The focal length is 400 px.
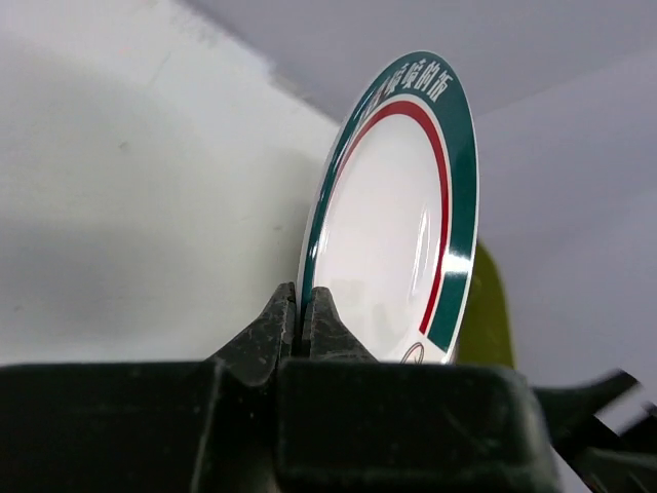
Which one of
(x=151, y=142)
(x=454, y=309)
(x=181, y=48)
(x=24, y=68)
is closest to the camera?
(x=454, y=309)

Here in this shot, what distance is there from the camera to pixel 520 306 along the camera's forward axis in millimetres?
737

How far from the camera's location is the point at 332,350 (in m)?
0.09

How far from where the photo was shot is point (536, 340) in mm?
717

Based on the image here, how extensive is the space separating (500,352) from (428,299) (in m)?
0.49

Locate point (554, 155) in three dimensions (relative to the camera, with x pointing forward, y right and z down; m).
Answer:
(0.730, 0.428, -0.173)

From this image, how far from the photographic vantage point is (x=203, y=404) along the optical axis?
0.04 metres

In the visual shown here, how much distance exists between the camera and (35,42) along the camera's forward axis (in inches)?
12.73

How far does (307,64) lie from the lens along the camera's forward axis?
2.027 feet

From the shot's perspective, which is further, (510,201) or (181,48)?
(510,201)

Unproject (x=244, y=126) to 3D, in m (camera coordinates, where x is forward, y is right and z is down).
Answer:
(0.510, -0.096, -0.156)

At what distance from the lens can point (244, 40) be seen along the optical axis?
55.4 cm

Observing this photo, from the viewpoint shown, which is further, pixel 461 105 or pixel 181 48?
pixel 181 48

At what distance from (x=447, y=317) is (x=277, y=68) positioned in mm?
499

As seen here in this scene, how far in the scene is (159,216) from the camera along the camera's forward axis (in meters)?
0.38

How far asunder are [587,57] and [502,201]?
0.27 m

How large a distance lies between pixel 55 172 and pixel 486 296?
26.28 inches
